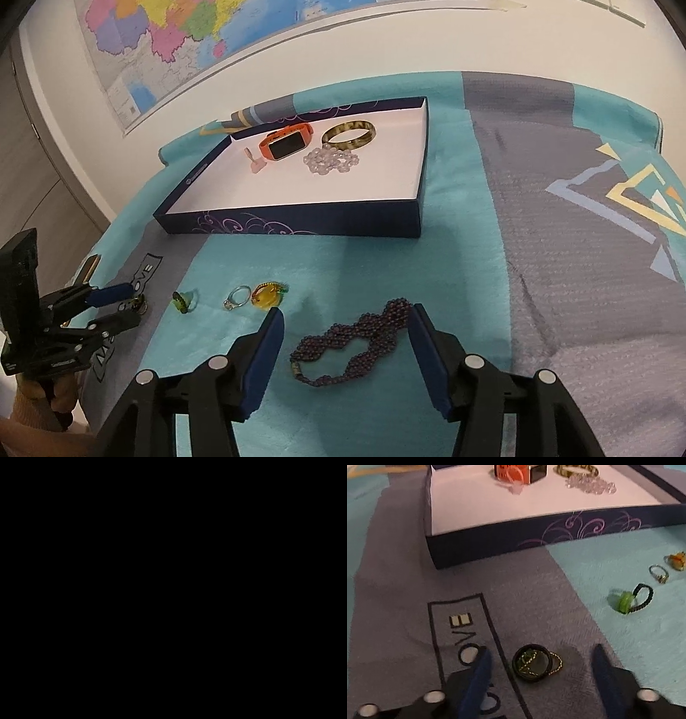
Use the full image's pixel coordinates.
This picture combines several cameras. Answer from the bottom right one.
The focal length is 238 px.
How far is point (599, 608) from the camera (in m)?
0.160
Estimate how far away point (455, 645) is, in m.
0.133
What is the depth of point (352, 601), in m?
0.144
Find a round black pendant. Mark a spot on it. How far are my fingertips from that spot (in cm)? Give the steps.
Where the fingertips would meet: pixel (540, 652), depth ≈ 13.1 cm
Round black pendant: pixel (533, 661), depth ≈ 12.7 cm
Forward = object depth − fingertip depth = 12.7 − 13.1 = -0.4 cm
Right of the fingertips ≈ -0.4 cm
Down from the fingertips ≈ 0.5 cm
Straight-line distance = √(forward² + right² + down²) = √((-0.4)² + (-0.4)² + 0.5²) = 0.8 cm
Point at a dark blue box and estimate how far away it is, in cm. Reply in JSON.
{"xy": [655, 516], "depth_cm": 22.1}
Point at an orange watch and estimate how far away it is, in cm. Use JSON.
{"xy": [519, 470], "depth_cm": 25.6}
